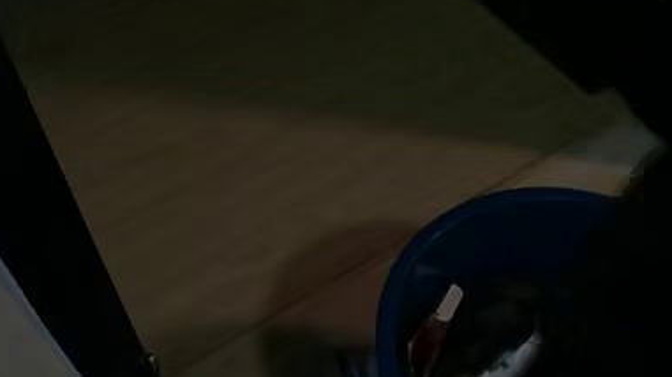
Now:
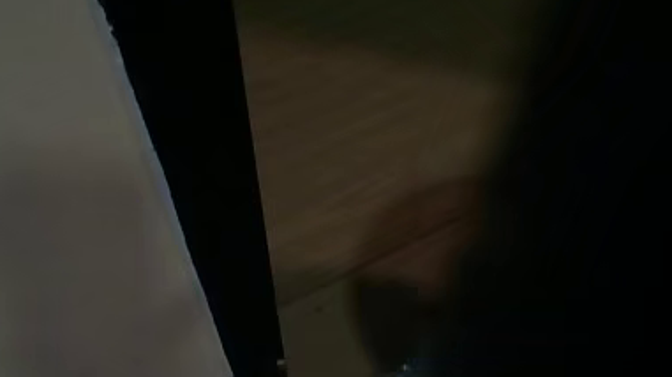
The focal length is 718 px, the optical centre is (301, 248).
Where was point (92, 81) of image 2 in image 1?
out of view
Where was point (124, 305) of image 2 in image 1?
out of view
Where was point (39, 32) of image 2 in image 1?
out of view
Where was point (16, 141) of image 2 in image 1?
out of view
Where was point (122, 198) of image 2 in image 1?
out of view
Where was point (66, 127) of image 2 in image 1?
out of view
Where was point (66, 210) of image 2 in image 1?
out of view
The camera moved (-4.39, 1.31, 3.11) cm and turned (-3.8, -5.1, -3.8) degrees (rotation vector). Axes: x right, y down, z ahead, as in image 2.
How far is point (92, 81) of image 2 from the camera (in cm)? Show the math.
Match in image 1: out of view, so can't triangulate
Depth ≈ 25.5 cm
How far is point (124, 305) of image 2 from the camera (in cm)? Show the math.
Match in image 1: out of view, so can't triangulate
Depth ≈ 35.1 cm
